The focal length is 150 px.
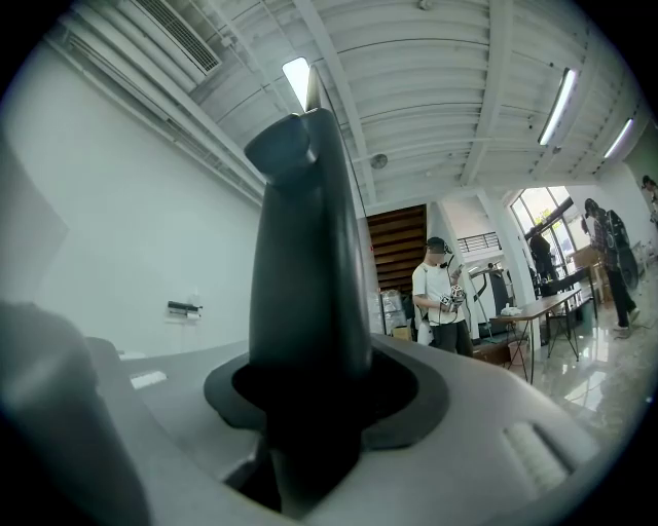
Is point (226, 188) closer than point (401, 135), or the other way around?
point (401, 135)

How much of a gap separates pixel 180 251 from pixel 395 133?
2.43 metres

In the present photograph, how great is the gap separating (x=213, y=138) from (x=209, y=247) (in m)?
1.09

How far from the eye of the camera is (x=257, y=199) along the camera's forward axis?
6.125 ft

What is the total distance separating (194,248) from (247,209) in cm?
93.2

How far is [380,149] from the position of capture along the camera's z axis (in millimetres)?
1579

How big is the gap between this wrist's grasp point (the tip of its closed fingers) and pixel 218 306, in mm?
1584

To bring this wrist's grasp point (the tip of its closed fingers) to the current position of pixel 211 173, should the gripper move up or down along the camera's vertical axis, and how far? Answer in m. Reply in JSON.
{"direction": "up", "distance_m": 1.035}

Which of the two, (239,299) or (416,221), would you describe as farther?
(416,221)

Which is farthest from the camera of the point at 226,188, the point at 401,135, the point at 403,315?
the point at 403,315

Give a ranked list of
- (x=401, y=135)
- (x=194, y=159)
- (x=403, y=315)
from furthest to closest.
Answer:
(x=403, y=315) > (x=401, y=135) > (x=194, y=159)

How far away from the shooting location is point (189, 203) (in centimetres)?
114.8

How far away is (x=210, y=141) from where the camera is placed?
1077 millimetres

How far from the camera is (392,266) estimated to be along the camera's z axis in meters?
3.34

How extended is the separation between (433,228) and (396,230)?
27.94 inches

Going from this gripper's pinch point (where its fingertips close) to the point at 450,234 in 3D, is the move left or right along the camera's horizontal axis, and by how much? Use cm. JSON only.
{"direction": "right", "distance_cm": 188.7}

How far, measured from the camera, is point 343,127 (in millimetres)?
1345

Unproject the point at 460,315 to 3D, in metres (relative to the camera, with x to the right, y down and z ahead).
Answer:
(1.217, 0.513, 1.104)

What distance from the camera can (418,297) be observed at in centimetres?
134.1

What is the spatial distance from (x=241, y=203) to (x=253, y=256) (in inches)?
27.72

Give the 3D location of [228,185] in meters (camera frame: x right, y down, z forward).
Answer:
(-1.196, -0.915, 1.637)

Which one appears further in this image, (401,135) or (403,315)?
(403,315)

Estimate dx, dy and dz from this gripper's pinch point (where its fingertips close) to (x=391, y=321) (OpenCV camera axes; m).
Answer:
(1.205, 1.077, 2.505)

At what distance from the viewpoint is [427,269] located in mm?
1376

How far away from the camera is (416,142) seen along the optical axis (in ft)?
4.72

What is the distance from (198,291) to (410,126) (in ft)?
8.79

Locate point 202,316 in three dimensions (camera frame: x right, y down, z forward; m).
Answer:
(-1.066, 0.498, 1.090)
